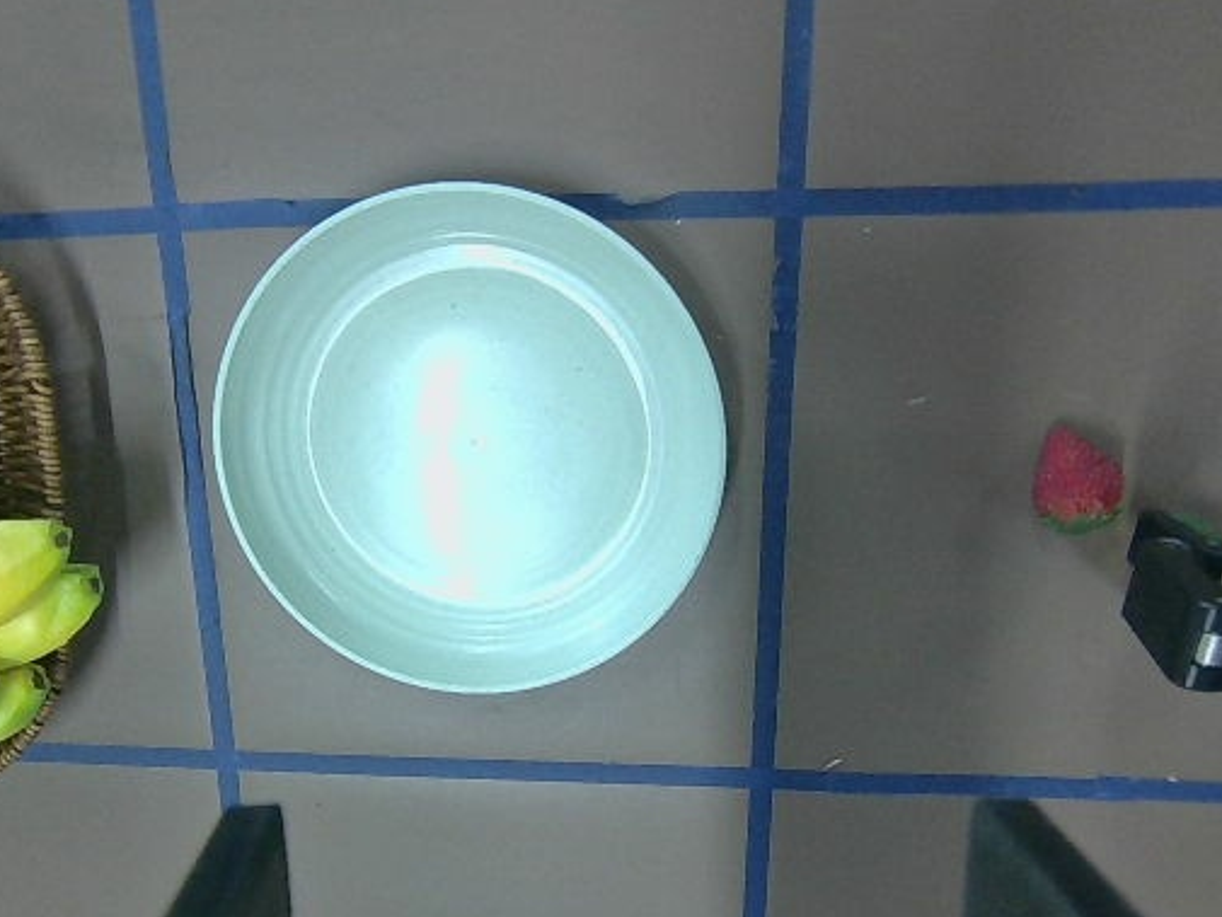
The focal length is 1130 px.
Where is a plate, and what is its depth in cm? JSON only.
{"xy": [468, 407], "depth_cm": 44.4}
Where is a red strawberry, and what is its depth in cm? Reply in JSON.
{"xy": [1075, 492], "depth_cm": 40.8}
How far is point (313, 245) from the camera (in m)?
0.413
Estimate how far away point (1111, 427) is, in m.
0.426
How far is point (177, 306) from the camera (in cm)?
45.1
